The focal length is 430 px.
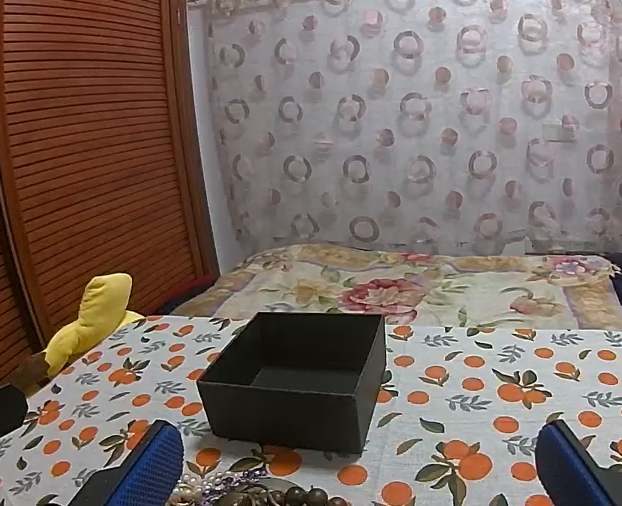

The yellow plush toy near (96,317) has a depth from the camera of 0.69 meters.
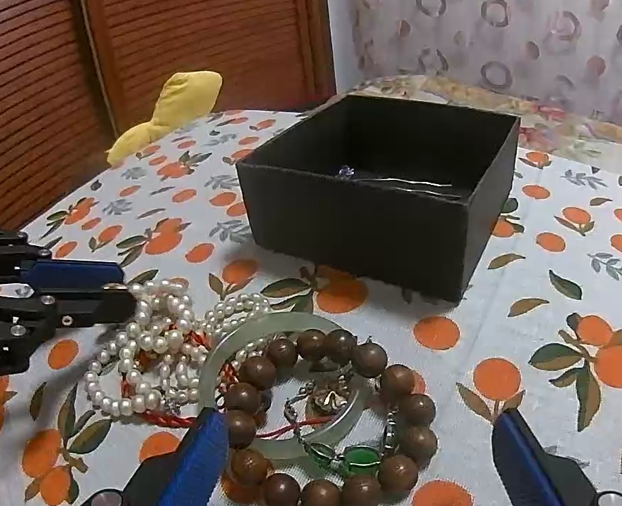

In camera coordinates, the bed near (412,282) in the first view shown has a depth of 1.34 meters.
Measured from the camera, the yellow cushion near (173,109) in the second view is 0.63 meters away.
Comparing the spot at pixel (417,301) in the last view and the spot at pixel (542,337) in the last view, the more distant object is the spot at pixel (417,301) in the last view.
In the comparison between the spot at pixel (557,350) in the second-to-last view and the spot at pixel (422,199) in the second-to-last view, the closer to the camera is the spot at pixel (557,350) in the second-to-last view.
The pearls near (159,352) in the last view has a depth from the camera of 0.20 meters.
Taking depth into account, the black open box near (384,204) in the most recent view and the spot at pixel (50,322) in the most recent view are 0.16 meters apart.
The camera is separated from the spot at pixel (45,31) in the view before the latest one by 0.83 meters.
